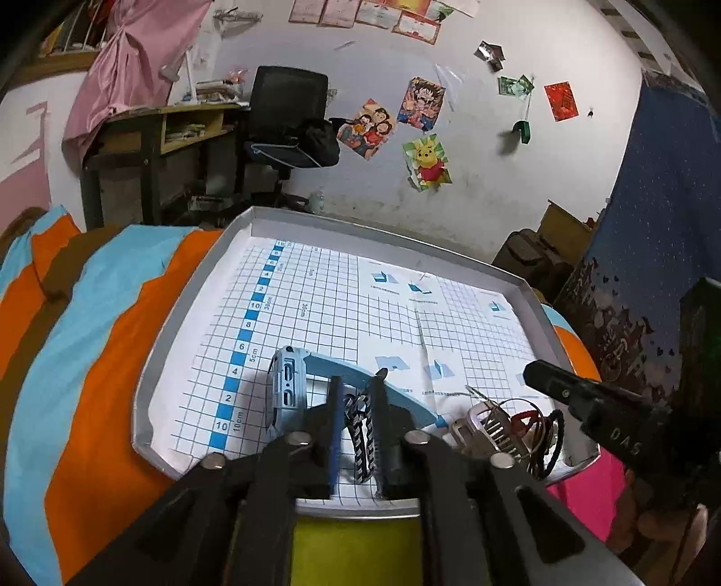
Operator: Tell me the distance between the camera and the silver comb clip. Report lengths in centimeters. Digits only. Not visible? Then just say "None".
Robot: 15.4
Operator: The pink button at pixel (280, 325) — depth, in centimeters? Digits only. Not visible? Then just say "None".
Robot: None
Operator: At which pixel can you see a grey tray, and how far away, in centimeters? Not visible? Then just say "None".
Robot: (189, 311), 16.5 cm
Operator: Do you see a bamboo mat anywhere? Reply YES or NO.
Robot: NO
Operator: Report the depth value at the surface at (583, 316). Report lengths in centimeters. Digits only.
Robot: 81.2
